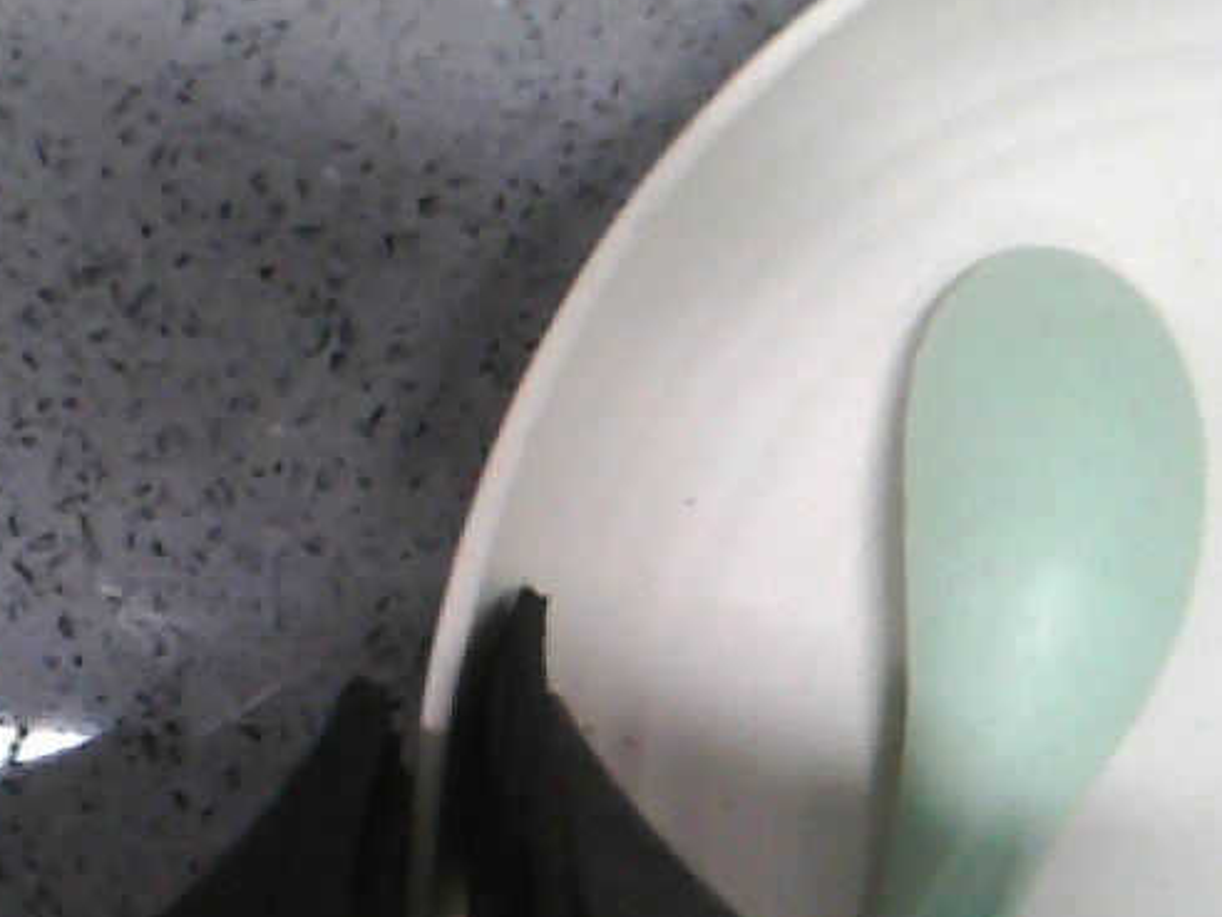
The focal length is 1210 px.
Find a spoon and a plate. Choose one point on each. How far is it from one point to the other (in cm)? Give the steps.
Spoon: at (1051, 480), depth ~ 14.2 cm
Plate: at (689, 483), depth ~ 14.0 cm
Gap across the image ~ 4.2 cm
Depth gap = 14.2 - 14.0 = 0.2 cm
Total distance = sqrt(gap across the image**2 + depth gap**2) = sqrt(4.2**2 + 0.2**2) = 4.2 cm
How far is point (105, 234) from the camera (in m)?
0.141
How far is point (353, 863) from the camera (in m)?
0.087
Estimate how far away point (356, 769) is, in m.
0.101
